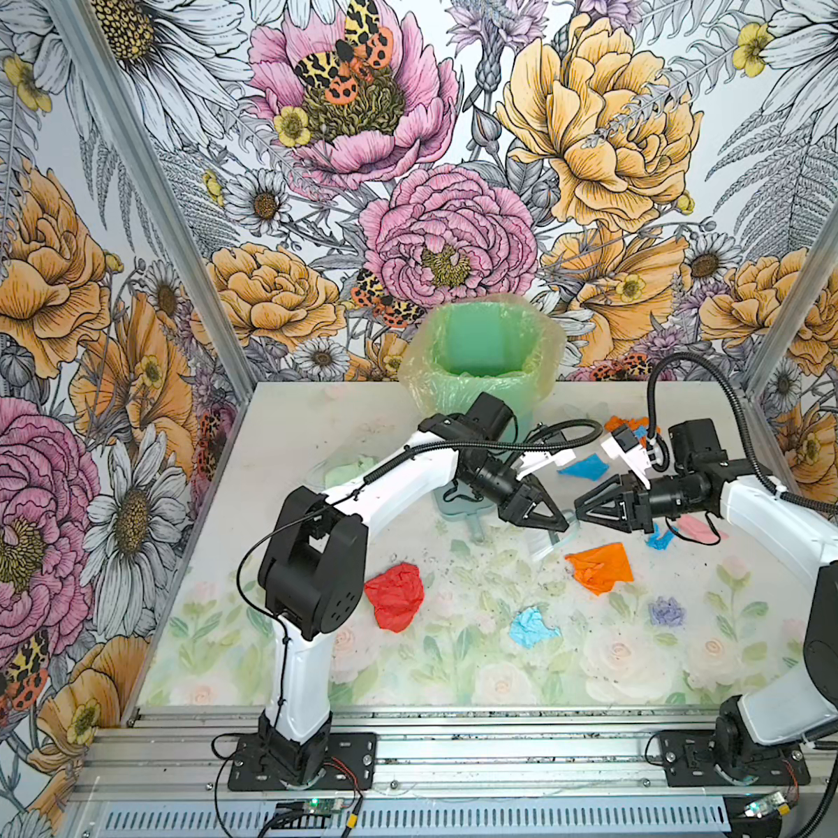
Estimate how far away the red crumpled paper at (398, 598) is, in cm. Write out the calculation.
Physical span ≈ 8.7 cm
Endpoints: (373, 608), (423, 587)
Span in the image = √((423 - 373)² + (608 - 587)²) = 54 px
Focal length ≈ 530 px
Depth = focal length · physical span / span in the image = 530 · 8.7 / 54 = 85.4 cm
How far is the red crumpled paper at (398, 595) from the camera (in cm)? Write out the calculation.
Physical span ≈ 9.5 cm
Endpoints: (387, 568), (409, 622)
Span in the image = √((409 - 387)² + (622 - 568)²) = 58 px
Depth = focal length · physical span / span in the image = 530 · 9.5 / 58 = 86.8 cm
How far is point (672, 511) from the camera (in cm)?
74.7
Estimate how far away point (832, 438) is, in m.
1.015
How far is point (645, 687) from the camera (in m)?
0.830
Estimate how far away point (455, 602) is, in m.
0.903
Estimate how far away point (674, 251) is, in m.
1.018
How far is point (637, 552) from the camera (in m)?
0.977
